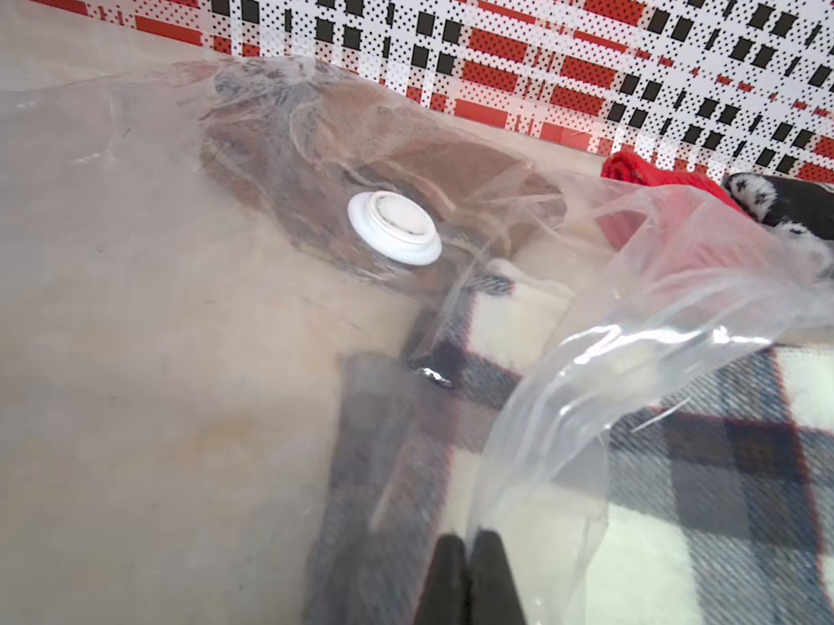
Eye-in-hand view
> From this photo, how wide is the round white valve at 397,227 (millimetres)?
38 mm
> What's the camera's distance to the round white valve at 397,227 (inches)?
10.9 in
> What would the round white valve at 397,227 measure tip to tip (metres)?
0.067 m
